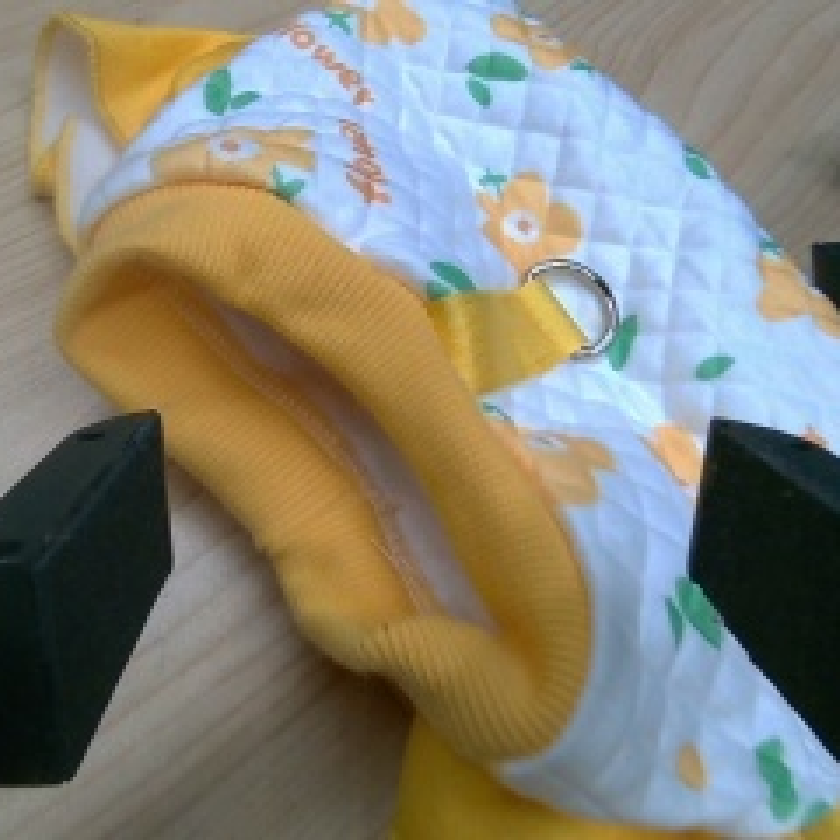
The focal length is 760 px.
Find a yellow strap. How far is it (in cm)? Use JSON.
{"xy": [509, 330], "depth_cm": 15.9}
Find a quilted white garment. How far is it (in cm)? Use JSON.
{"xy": [414, 113], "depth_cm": 17.7}
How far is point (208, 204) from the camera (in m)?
0.12
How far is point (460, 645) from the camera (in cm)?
10.9
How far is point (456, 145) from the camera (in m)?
0.18
